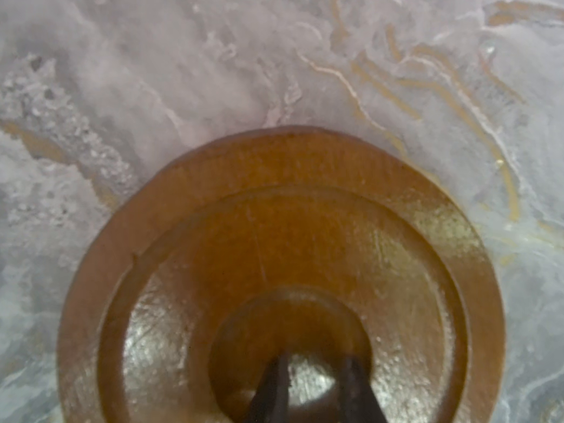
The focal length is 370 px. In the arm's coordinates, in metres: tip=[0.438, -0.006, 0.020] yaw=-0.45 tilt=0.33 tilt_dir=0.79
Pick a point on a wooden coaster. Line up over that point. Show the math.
Wooden coaster: at (279, 242)
Spot straight below the gripper: (316, 373)
Gap right in the image ~ -0.009 m
Gap up in the image ~ 0.035 m
Image right, in the arm's axes = (cos(yaw), sin(yaw)) = (cos(-0.45), sin(-0.45)) = (0.900, -0.435)
Image up, in the arm's axes = (-sin(yaw), cos(yaw)) = (0.435, 0.900)
Move = gap right * image right + gap up * image up = -0.009 * (0.900, -0.435) + 0.035 * (0.435, 0.900) = (0.007, 0.035) m
Target = tip + move = (0.438, -0.006) + (0.007, 0.035) = (0.445, 0.029) m
Length of the move = sqrt(0.007**2 + 0.035**2) = 0.036 m
Lined up already (within 0.02 m)? 0.036 >= 0.02, so no
